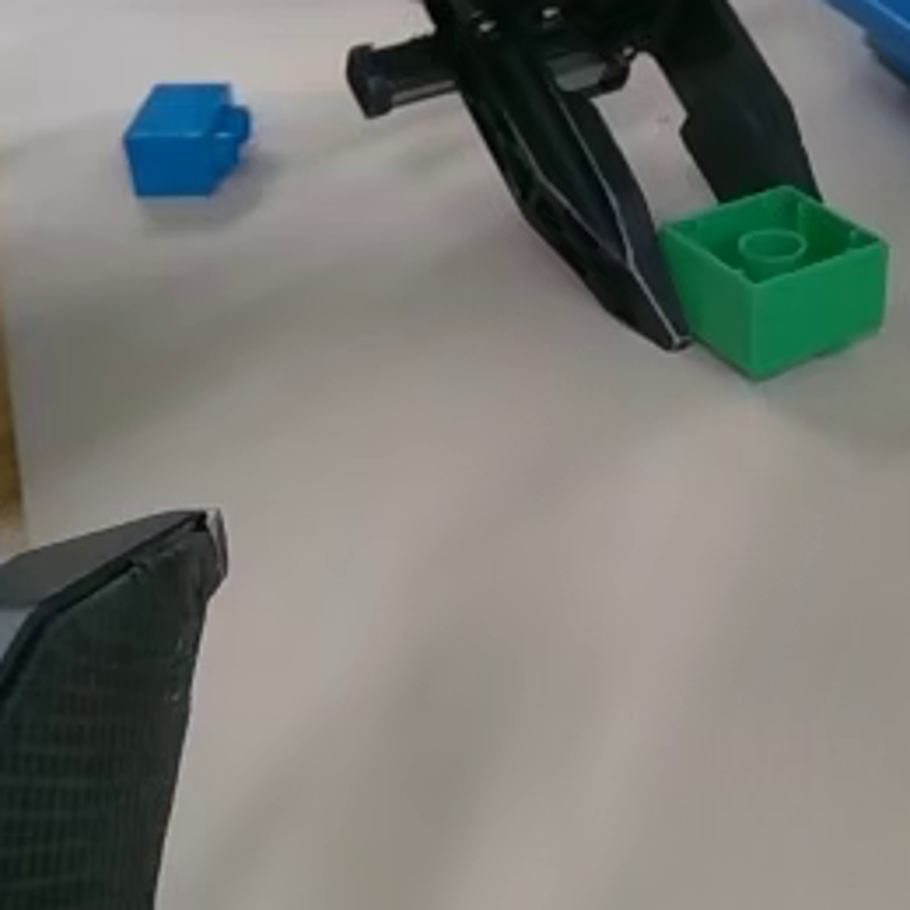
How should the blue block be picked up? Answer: Grip its opposite flat sides gently.
What's the green block located at column 775, row 281's width? I need it in millimetres. Format: JSON Answer: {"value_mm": 40}
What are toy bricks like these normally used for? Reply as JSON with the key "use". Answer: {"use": "building toy structures"}
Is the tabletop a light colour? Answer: Yes, the tabletop is a pale, whitish grey.
